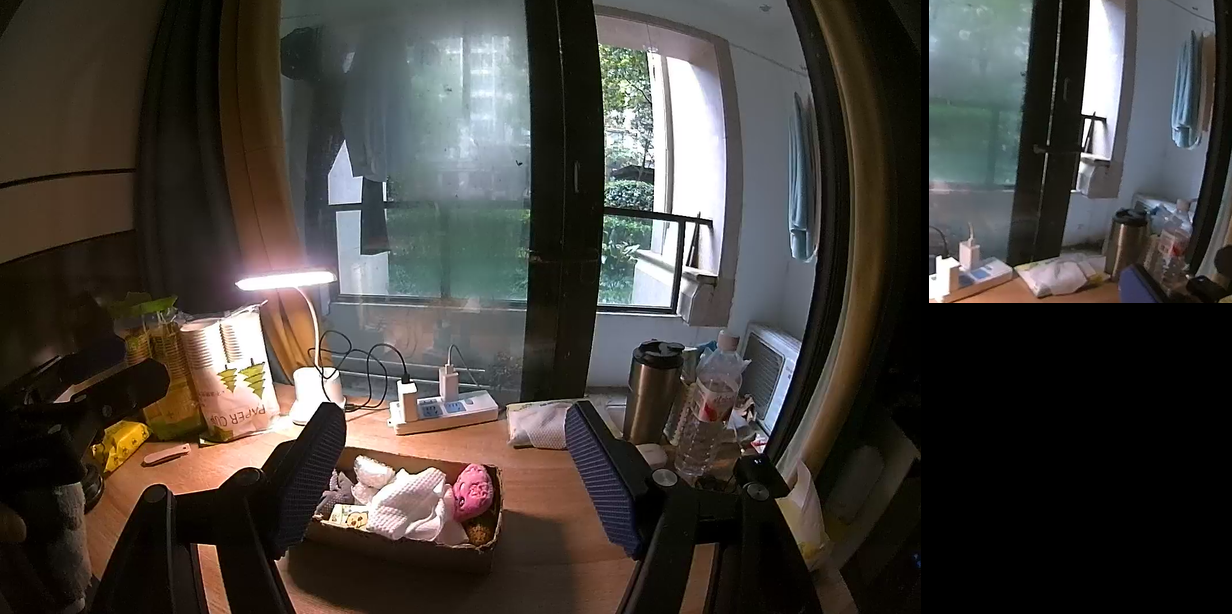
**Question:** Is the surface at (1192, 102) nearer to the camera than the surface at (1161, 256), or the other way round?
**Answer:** Pretty sure it's the surface at (1161, 256).

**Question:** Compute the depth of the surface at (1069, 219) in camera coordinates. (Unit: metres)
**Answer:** Looks like 2.49 m.

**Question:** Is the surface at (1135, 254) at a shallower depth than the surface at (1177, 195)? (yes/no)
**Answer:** yes

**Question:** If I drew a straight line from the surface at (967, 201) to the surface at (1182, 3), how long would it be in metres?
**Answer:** About 2.83 m.

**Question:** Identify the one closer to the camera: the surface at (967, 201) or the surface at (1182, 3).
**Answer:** The surface at (967, 201) is closer.

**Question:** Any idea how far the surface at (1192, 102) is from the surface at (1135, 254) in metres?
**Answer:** roughly 1.36 m

